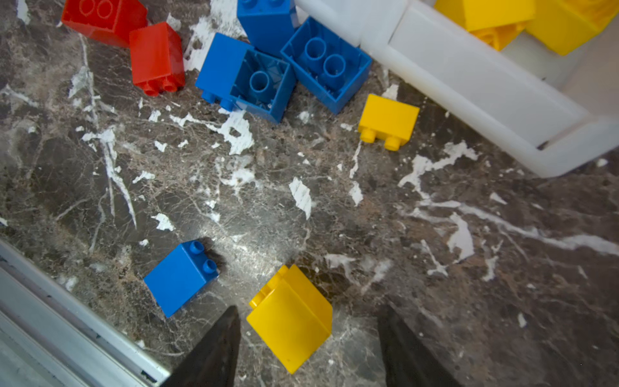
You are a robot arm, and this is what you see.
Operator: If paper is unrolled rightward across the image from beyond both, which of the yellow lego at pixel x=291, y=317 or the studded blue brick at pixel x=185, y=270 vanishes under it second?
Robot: the yellow lego
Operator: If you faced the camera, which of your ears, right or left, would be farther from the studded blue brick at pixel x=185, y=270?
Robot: left
